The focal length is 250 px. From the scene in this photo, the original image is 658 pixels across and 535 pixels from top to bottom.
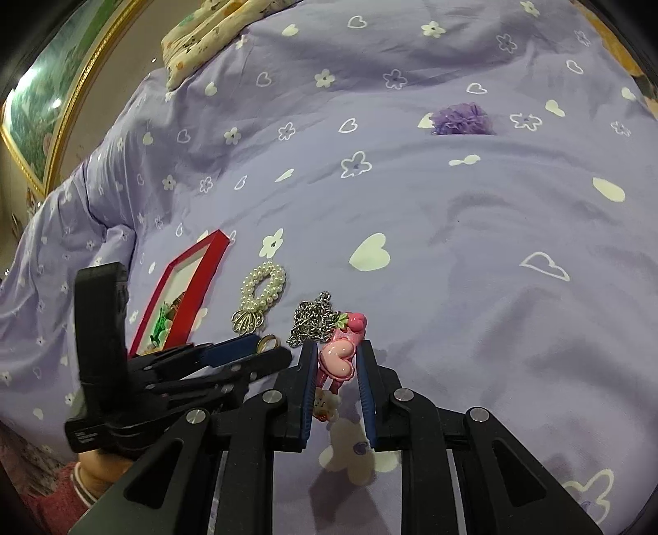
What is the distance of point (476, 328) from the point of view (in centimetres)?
11.5

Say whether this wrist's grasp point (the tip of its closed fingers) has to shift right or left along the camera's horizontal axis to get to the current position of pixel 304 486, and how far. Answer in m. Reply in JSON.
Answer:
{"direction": "left", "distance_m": 0.018}

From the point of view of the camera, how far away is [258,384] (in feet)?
0.605

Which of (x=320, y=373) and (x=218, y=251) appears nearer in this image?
(x=320, y=373)

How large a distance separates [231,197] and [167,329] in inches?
11.44

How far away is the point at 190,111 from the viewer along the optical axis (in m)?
0.446

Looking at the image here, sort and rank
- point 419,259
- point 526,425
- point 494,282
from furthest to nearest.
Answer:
1. point 419,259
2. point 494,282
3. point 526,425

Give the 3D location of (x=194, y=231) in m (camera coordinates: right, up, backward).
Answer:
(-0.326, 0.120, -0.519)

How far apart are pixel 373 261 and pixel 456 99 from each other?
0.329 metres

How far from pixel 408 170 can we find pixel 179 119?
0.582m

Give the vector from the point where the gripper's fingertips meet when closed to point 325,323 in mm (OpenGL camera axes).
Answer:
(-8, 5, -65)

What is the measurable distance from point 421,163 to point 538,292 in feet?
0.636

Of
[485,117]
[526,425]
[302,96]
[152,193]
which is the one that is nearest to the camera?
[526,425]

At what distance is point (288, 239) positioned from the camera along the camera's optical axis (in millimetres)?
291

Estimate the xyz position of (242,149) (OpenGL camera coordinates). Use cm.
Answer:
(-20.9, 30.3, -49.3)

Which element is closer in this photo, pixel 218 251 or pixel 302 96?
pixel 218 251

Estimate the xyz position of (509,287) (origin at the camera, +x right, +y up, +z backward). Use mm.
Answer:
(96, -3, -115)

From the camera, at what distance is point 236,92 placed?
0.431 meters

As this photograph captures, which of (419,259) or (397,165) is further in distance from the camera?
(397,165)

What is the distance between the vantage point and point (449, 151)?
23.0 cm

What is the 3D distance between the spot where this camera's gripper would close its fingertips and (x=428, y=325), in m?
0.057

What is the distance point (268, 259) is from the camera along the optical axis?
0.293 m

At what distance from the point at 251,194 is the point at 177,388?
37.9cm

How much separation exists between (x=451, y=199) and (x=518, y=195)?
61 millimetres

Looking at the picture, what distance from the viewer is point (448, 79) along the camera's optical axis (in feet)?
0.999

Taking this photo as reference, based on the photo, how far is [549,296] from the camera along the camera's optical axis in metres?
0.099

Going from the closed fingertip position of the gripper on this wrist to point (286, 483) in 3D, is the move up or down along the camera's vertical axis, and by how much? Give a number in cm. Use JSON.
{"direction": "down", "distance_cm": 8.3}
